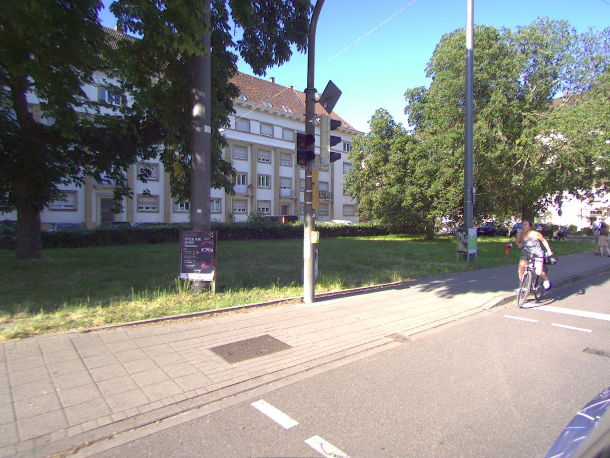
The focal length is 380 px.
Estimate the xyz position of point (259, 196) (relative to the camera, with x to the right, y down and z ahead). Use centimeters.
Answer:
(-569, -384, 4655)

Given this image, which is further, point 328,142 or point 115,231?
point 115,231

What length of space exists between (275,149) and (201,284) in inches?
1674

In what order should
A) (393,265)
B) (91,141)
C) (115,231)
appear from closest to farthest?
(393,265)
(91,141)
(115,231)

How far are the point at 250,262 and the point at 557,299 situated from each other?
8104mm

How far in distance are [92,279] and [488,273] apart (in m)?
9.85

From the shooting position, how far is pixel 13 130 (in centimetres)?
1131

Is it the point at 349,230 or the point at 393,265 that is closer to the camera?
the point at 393,265

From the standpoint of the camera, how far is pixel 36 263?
11.0 metres

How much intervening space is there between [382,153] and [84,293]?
25.1 meters

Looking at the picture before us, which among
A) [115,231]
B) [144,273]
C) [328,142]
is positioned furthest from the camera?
[115,231]

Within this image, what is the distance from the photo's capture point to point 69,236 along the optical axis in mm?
17782

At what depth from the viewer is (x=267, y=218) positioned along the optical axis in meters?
26.1

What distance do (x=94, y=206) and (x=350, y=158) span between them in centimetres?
2309

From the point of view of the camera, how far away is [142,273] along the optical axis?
9341 mm

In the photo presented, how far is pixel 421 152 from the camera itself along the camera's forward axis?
2698cm

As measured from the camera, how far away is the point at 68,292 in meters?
6.42

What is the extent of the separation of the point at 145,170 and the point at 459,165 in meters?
21.9

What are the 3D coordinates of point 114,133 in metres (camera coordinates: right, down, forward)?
(-7.04, -3.41, 13.62)

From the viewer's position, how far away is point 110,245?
1875 cm

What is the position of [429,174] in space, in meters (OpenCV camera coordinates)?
(8.47, -3.57, 26.27)

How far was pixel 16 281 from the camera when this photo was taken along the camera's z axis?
7966mm

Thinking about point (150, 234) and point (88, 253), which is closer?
point (88, 253)
